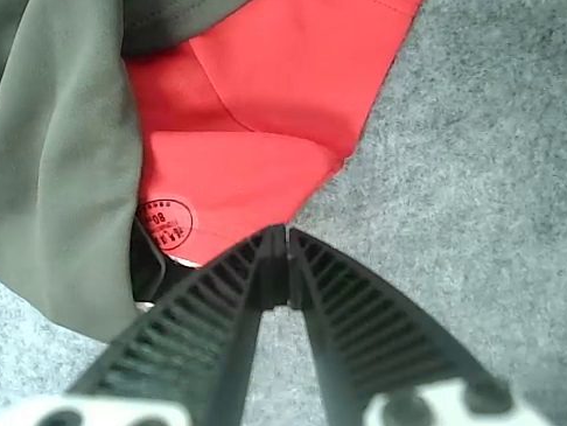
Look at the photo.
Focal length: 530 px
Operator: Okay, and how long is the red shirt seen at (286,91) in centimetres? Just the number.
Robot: 13.4
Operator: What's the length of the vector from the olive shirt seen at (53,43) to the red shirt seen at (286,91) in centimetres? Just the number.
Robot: 9.5
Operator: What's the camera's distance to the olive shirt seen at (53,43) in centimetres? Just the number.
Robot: 20.1
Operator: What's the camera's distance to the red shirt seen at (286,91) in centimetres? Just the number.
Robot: 23.8
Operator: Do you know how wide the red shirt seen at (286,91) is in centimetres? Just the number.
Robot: 8.2
